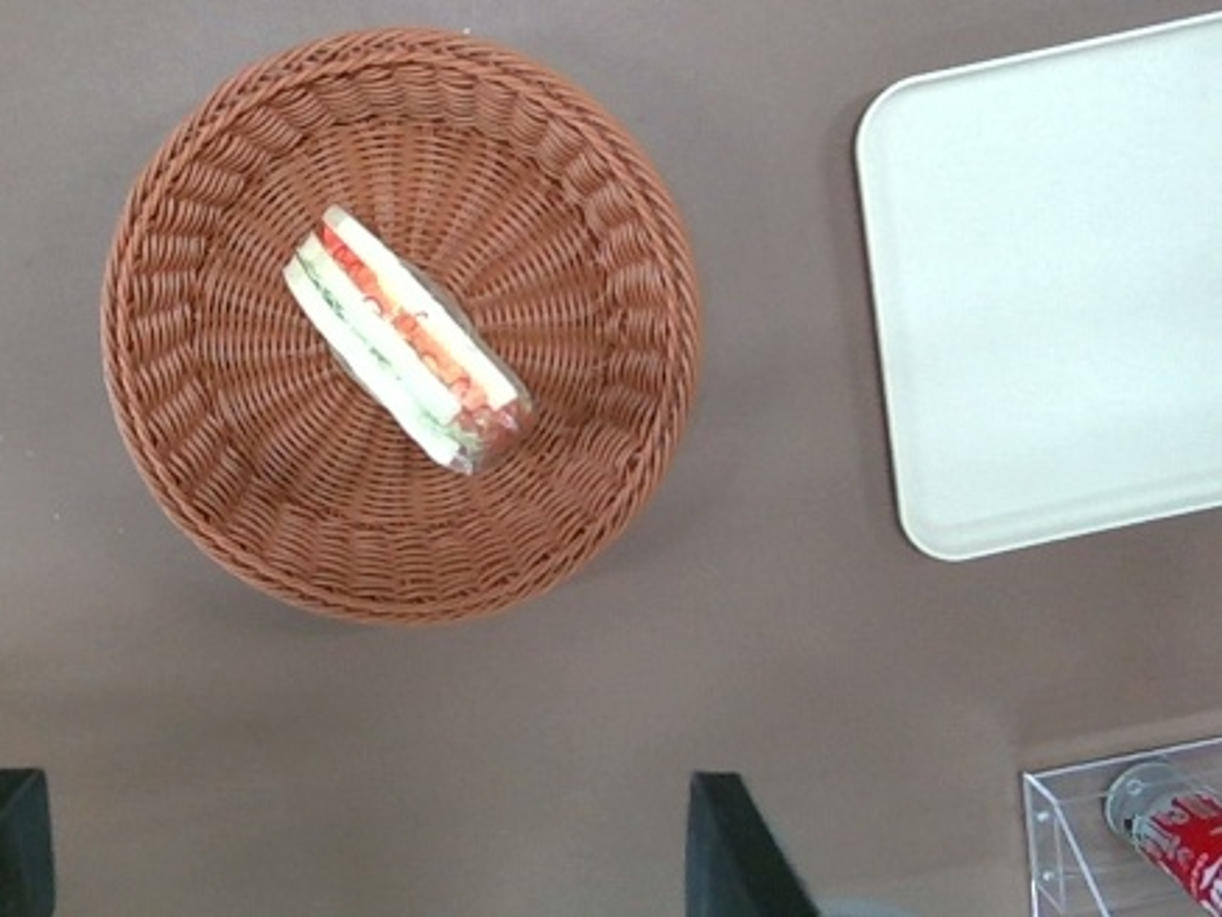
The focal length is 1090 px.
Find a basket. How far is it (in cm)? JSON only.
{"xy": [216, 443], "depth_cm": 58.0}
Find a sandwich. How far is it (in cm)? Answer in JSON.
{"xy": [409, 342], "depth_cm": 49.4}
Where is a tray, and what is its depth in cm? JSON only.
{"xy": [1119, 292], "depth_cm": 58.7}
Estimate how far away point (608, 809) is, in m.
0.65
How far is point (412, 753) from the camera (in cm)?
64.2
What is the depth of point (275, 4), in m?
0.55
